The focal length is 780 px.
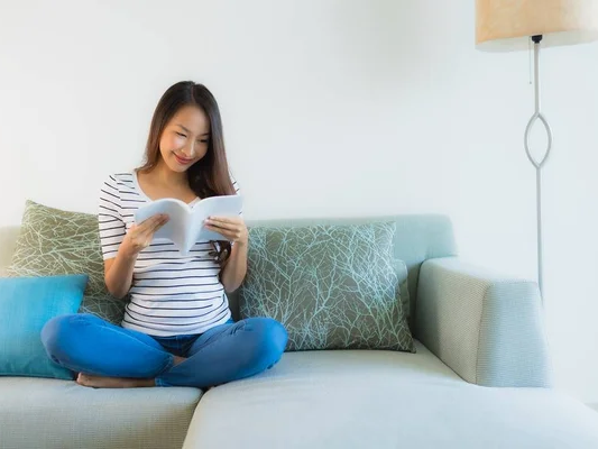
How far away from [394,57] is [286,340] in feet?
3.97

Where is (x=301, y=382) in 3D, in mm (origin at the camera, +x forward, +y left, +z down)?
(1932, -6, 390)

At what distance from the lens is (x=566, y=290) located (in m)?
2.92

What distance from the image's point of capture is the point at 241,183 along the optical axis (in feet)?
9.11

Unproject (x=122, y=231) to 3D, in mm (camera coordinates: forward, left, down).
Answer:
(2221, 500, 21)

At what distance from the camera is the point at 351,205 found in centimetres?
282

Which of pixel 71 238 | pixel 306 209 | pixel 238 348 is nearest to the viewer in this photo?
pixel 238 348

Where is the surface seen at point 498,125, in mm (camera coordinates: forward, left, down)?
(2871, -735, -365)

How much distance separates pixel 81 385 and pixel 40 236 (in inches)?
21.8

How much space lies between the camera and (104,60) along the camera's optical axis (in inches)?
107

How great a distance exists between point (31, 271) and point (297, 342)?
0.81 metres

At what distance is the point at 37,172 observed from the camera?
272 centimetres

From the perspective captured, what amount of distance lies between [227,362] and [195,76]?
46.1 inches

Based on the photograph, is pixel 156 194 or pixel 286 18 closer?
pixel 156 194

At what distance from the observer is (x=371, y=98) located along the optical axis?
9.22 ft

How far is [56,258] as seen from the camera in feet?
7.64

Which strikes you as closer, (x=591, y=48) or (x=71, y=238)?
(x=71, y=238)

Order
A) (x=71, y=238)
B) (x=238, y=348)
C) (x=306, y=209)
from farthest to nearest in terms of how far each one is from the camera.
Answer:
(x=306, y=209), (x=71, y=238), (x=238, y=348)

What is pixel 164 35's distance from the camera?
2713 millimetres

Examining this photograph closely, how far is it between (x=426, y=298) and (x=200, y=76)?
1102 mm

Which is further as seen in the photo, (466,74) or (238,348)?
(466,74)

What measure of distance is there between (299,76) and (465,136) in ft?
2.12

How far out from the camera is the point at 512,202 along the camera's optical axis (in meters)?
2.90
